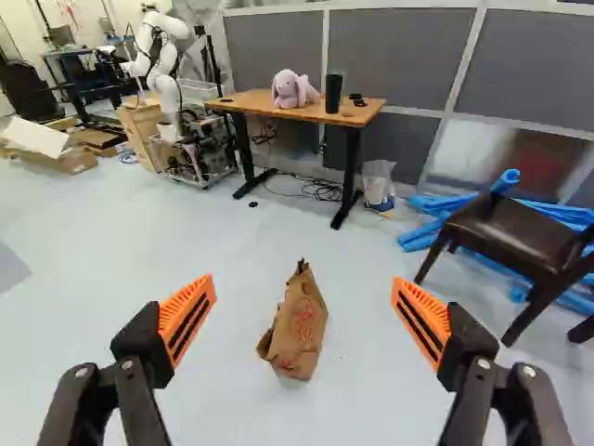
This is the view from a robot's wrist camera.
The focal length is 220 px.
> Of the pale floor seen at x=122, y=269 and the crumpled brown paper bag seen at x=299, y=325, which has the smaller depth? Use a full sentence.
Between the pale floor seen at x=122, y=269 and the crumpled brown paper bag seen at x=299, y=325, the lens is nearest to the crumpled brown paper bag.
